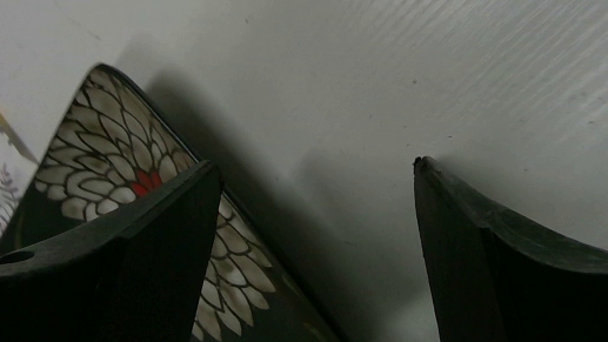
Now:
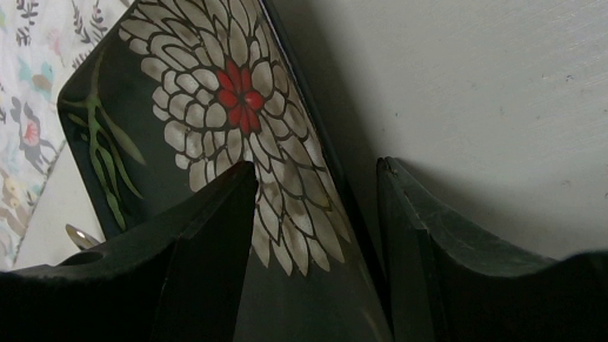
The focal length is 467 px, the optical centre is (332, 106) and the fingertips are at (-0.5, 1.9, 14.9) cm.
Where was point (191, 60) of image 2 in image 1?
[106, 186]
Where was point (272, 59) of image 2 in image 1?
[170, 150]
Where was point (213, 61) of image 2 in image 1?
[125, 178]
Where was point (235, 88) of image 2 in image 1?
[149, 191]
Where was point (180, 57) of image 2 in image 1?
[96, 187]
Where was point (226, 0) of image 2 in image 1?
[122, 121]
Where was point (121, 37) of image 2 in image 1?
[39, 189]
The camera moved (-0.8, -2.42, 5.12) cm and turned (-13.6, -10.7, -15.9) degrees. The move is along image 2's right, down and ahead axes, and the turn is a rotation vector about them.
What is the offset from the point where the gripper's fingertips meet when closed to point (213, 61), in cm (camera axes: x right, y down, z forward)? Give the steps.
In image 1: (125, 178)
Lens distortion: small
Without the rotation = (125, 178) rotated by (13.6, 10.7, 15.9) degrees = (225, 22)
Shift in y = 22 - 61 = -39 px
Pixels from centre = 22 - 106 = -84 px
Depth = (focal length × move down - pixels from centre × move ahead) / shift = (467 × (-2.42) - (-84) × 5.12) / (-39) = (-1130.14 - (-430.08)) / (-39) = -700.06 / (-39) = 18.0 cm
Right of the camera = (x - centre x) × depth / focal length = (213 - 332) × 18.0 / 467 = -4.6 cm
Down from the camera = (y - centre y) × depth / focal length = (61 - 106) × 18.0 / 467 = -1.7 cm
Offset = (right, down, depth) - fingertips = (-4.6, -1.7, 18.0) - (-0.5, 1.9, 14.9) = (-4.1, -3.6, 3.1) cm
Between the fingers? no
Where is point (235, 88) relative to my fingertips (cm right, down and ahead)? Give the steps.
In image 1: (149, 191)
Lens distortion: small
Without the rotation = (149, 191) rotated by (13.6, 10.7, 15.9) degrees = (243, 40)
Shift in y = 40 - 88 = -48 px
Pixels from centre = 40 - 106 = -66 px
Depth = (focal length × move down - pixels from centre × move ahead) / shift = (467 × (-2.42) - (-66) × 5.12) / (-48) = (-1130.14 - (-337.92)) / (-48) = -792.22 / (-48) = 16.5 cm
Right of the camera = (x - centre x) × depth / focal length = (235 - 332) × 16.5 / 467 = -3.4 cm
Down from the camera = (y - centre y) × depth / focal length = (88 - 106) × 16.5 / 467 = -0.6 cm
Offset = (right, down, depth) - fingertips = (-3.4, -0.6, 16.5) - (-0.5, 1.9, 14.9) = (-2.9, -2.5, 1.6) cm
Between the fingers? no
